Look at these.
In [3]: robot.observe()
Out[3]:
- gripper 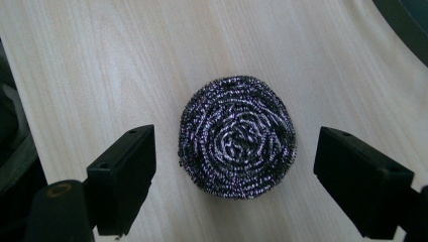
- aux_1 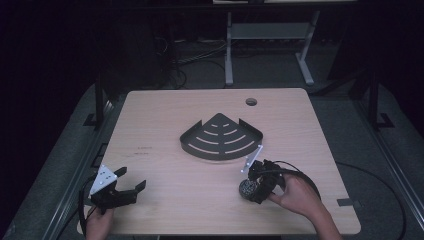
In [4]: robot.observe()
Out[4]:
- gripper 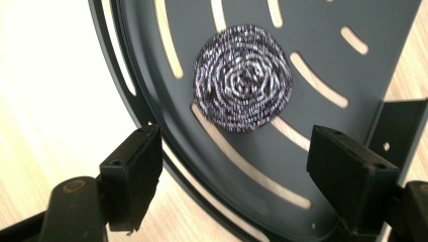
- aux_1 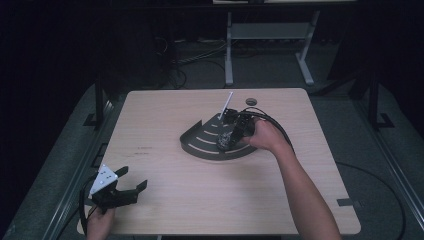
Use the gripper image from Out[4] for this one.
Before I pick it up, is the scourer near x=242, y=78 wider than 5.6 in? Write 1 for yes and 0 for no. 0
